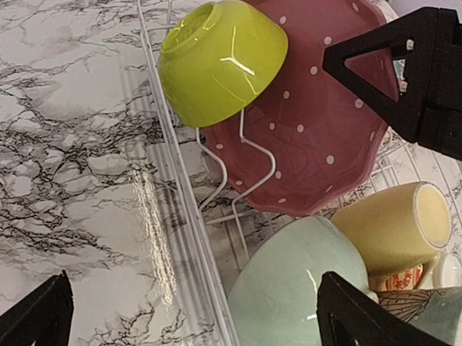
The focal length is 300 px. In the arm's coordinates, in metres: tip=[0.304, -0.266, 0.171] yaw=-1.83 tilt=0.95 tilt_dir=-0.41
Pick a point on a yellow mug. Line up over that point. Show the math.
Yellow mug: at (398, 227)
Going straight down, the gripper lands at: (157, 292)
Gap right in the image ≈ 0.168 m
Gap up in the image ≈ 0.029 m
Image right, in the arm's axes = (cos(yaw), sin(yaw)) = (cos(-1.83), sin(-1.83)) = (-0.256, -0.967)
Image up, in the arm's axes = (-sin(yaw), cos(yaw)) = (0.967, -0.256)
Move = gap right * image right + gap up * image up = 0.168 * (-0.256, -0.967) + 0.029 * (0.967, -0.256) = (-0.015, -0.170) m
Target = tip + move = (0.304, -0.266) + (-0.015, -0.170) = (0.289, -0.436) m
Length of the move = sqrt((-0.015)^2 + (-0.170)^2) = 0.171 m
Lined up before moving (within 0.02 m)? 0.171 >= 0.02, so no
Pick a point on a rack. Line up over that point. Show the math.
Rack: at (230, 230)
Going straight down, the gripper lands at: (157, 292)
Gap right in the image ≈ 0.069 m
Gap up in the image ≈ 0.057 m
Image right, in the arm's axes = (cos(yaw), sin(yaw)) = (cos(-1.83), sin(-1.83)) = (-0.256, -0.967)
Image up, in the arm's axes = (-sin(yaw), cos(yaw)) = (0.967, -0.256)
Move = gap right * image right + gap up * image up = 0.069 * (-0.256, -0.967) + 0.057 * (0.967, -0.256) = (0.037, -0.081) m
Target = tip + move = (0.304, -0.266) + (0.037, -0.081) = (0.341, -0.347) m
Length of the move = sqrt(0.037^2 + (-0.081)^2) = 0.089 m
Lined up before moving (within 0.02 m)? 0.089 >= 0.02, so no
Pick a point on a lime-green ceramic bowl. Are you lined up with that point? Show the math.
Lime-green ceramic bowl: at (223, 54)
Going straight down, the gripper lands at: (157, 292)
Gap right in the image ≈ 0.028 m
Gap up in the image ≈ 0.144 m
Image right, in the arm's axes = (cos(yaw), sin(yaw)) = (cos(-1.83), sin(-1.83)) = (-0.256, -0.967)
Image up, in the arm's axes = (-sin(yaw), cos(yaw)) = (0.967, -0.256)
Move = gap right * image right + gap up * image up = 0.028 * (-0.256, -0.967) + 0.144 * (0.967, -0.256) = (0.132, -0.064) m
Target = tip + move = (0.304, -0.266) + (0.132, -0.064) = (0.436, -0.330) m
Length of the move = sqrt(0.132^2 + (-0.064)^2) = 0.147 m
Lined up (within 0.02 m)? 0.147 >= 0.02, so no
